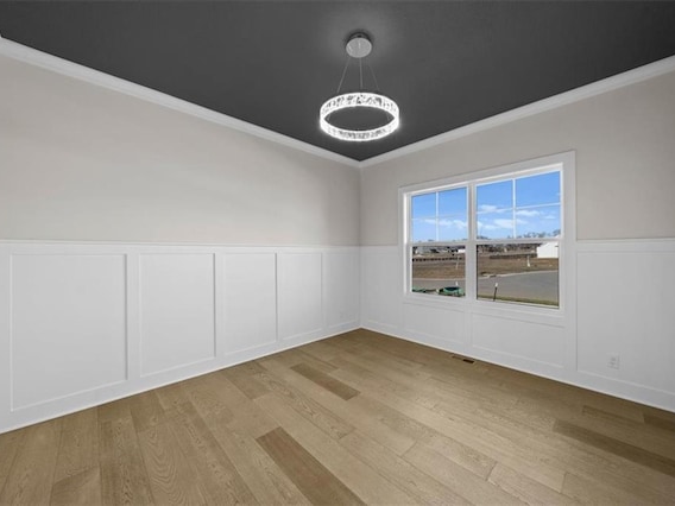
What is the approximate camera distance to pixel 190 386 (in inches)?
108

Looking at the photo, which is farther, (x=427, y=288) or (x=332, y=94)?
(x=427, y=288)

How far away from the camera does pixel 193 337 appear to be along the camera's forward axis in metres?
2.97

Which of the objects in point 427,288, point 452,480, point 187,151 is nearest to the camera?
point 452,480

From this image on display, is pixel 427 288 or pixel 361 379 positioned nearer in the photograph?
pixel 361 379

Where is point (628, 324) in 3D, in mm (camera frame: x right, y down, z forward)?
(2445, 606, 2320)

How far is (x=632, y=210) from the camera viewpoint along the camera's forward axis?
231cm

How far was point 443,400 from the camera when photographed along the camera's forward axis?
7.81 feet

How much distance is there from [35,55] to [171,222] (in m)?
1.46

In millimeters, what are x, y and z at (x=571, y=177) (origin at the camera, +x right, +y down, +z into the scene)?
(2189, -704, 2608)

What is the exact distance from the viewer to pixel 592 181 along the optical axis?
8.21 ft

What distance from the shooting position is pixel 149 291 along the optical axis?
2720 mm

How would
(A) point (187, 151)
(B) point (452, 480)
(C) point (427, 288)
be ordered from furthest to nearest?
1. (C) point (427, 288)
2. (A) point (187, 151)
3. (B) point (452, 480)

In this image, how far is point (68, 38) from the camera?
2077 mm

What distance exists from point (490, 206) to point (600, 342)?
5.46 feet

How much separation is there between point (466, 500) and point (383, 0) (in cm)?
278

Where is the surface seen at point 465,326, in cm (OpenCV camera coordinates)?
(154, 88, 340)

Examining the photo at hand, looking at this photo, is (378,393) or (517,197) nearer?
(378,393)

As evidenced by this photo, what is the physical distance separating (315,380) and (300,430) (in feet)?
2.53

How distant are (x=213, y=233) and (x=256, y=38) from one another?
1.86 meters

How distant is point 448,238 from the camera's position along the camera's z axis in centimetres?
369

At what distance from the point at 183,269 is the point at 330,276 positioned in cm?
199

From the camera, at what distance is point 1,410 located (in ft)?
6.88
